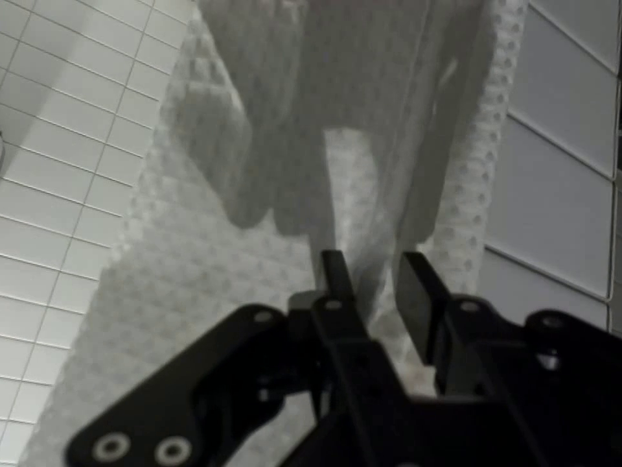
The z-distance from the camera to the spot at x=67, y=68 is 41.2 inches.
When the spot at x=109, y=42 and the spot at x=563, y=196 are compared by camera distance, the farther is the spot at x=109, y=42.
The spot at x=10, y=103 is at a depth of 38.7 inches.
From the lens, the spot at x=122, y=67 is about 43.6 inches away.
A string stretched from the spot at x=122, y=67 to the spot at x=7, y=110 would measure 10.7 inches.
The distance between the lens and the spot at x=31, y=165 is 38.9 inches.
